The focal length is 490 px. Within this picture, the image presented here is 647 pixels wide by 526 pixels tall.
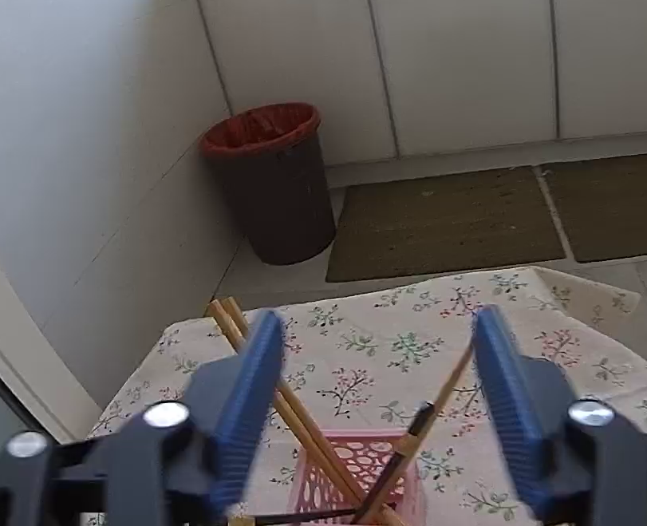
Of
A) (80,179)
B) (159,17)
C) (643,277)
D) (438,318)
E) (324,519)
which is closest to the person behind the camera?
(324,519)

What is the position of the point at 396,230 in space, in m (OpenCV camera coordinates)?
(0.165, -0.073, 1.102)

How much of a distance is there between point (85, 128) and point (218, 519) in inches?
30.21

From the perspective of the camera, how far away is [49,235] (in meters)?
0.63

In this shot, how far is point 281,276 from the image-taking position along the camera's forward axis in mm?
1081

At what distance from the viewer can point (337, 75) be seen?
42.59 inches

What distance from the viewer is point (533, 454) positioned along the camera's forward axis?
0.07m

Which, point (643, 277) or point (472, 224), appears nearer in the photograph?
point (643, 277)

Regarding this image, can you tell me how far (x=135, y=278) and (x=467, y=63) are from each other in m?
0.82

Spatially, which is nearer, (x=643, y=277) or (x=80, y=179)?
(x=80, y=179)

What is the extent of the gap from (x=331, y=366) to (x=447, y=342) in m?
0.12

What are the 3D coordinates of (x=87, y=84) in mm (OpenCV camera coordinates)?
(-393, -274, 697)

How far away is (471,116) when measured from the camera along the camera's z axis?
1.09 meters

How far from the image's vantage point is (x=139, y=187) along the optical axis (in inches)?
33.14

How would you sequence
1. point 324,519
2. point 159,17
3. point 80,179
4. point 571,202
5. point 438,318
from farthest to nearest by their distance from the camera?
point 571,202 > point 159,17 > point 80,179 > point 438,318 > point 324,519

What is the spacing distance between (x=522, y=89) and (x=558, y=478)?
3.677ft

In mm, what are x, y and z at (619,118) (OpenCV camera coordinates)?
(719, -339, 1005)

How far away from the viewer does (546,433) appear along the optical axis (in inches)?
2.92

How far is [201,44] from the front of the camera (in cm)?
105.0

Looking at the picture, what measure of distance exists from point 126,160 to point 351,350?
0.55 meters

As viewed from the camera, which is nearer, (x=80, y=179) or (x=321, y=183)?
(x=80, y=179)

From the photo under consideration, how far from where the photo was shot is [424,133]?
44.96 inches

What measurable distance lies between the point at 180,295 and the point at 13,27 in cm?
58.9
